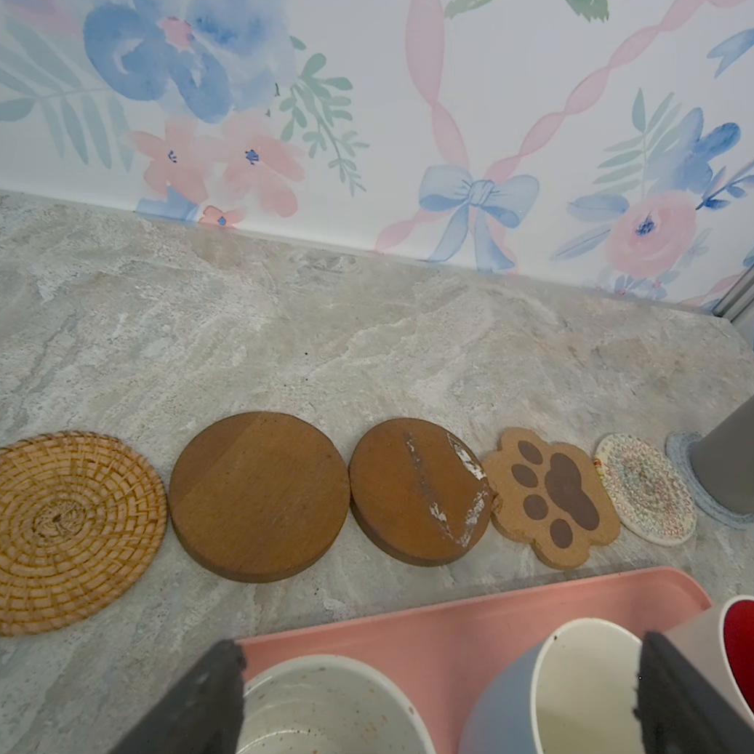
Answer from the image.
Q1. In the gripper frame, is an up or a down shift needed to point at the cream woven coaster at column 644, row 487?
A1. Down

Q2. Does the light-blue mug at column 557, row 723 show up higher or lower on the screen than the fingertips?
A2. Lower

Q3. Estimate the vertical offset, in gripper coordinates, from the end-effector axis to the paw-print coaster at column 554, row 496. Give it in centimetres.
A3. 16.5 cm down

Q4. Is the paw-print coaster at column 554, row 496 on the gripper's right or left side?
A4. Right

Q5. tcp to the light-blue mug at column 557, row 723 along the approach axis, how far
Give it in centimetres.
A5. Around 9.5 cm

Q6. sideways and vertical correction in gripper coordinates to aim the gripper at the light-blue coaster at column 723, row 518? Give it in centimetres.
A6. 26.6 cm to the right, 22.0 cm down

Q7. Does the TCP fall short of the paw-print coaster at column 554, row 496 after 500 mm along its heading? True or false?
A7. False

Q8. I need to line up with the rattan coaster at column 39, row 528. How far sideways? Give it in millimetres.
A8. 204 mm to the left

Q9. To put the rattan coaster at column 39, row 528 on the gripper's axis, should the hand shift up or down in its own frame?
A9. Down

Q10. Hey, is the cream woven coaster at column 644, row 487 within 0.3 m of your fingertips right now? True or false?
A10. False

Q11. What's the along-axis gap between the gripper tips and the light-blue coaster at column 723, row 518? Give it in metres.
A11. Around 0.285 m

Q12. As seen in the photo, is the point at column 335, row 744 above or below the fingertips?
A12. Below

